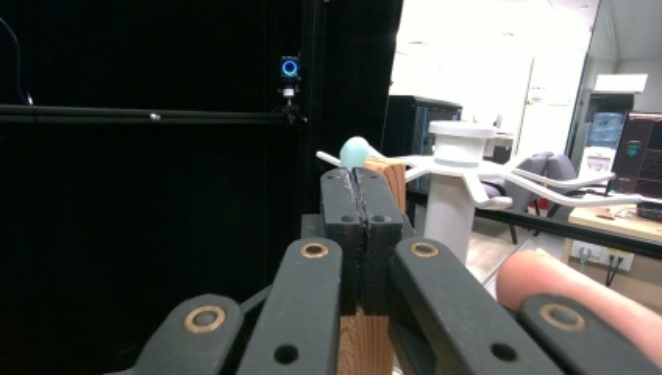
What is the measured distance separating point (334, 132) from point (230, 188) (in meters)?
0.462

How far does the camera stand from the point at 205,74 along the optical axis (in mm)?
1088

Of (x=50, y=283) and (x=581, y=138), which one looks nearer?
(x=50, y=283)

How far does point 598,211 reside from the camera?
128.9 cm

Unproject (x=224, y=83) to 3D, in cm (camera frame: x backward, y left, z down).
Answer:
(-114.2, 35.7, -34.9)

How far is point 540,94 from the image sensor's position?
3.740 meters

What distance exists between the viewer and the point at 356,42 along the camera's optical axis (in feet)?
4.135

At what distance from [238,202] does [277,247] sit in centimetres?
28.8

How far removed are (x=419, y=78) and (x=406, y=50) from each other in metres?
0.370

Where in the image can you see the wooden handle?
(389, 178)

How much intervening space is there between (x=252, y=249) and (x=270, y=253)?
10.4 centimetres

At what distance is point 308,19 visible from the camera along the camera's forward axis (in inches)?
50.92

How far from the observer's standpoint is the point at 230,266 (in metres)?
1.288

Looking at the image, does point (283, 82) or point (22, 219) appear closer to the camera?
point (22, 219)

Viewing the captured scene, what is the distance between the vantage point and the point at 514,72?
3868mm

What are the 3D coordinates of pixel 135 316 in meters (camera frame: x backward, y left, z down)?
(-1.076, 0.622, 0.413)

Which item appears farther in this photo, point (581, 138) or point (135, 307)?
point (581, 138)

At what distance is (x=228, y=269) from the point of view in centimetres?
128.7
